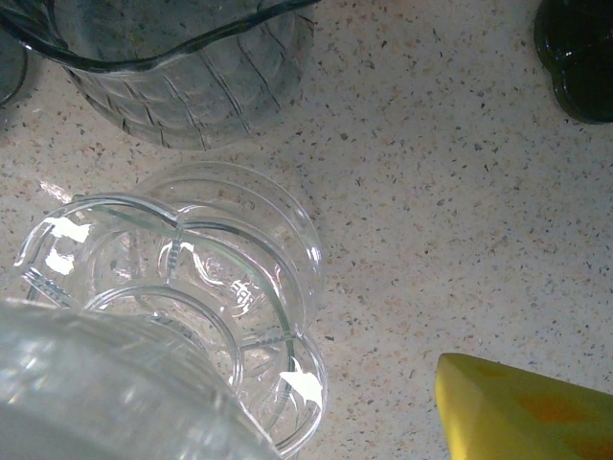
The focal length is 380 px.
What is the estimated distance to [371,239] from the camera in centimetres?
20.3

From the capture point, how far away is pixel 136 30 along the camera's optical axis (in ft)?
0.576

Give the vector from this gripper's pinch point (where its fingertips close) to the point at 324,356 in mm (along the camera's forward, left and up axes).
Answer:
(122, -8, -36)

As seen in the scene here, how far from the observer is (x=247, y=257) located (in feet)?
0.642

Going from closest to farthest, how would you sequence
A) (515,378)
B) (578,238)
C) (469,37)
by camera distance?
(515,378)
(469,37)
(578,238)

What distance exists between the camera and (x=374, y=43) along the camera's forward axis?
183mm

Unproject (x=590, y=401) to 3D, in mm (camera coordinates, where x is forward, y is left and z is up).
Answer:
(65, -50, -29)

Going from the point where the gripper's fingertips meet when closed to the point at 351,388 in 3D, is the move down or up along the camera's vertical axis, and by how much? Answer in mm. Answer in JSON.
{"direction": "down", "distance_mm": 56}

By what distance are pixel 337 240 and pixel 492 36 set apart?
0.421ft

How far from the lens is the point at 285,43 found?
0.594 feet

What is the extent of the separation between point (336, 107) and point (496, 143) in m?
0.087

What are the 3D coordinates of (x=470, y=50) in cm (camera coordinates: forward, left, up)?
(18.6, -8.2, 9.2)

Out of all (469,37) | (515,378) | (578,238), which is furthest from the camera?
(578,238)

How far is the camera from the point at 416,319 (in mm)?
214

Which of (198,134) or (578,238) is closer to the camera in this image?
(198,134)

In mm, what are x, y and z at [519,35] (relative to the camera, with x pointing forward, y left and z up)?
(186, -106, 99)

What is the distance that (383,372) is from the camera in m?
0.219

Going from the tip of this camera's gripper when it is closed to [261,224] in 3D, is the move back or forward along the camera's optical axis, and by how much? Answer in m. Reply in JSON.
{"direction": "forward", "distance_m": 0.104}

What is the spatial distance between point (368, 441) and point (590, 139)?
0.213 metres

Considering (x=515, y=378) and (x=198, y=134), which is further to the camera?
(x=198, y=134)

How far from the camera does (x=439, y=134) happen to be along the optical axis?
0.636 feet

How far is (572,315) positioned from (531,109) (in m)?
0.122

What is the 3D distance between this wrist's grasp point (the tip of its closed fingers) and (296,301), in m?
0.113

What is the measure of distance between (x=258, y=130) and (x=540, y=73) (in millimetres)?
148

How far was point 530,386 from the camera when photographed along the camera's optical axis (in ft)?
0.233

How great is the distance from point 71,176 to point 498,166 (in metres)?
0.221
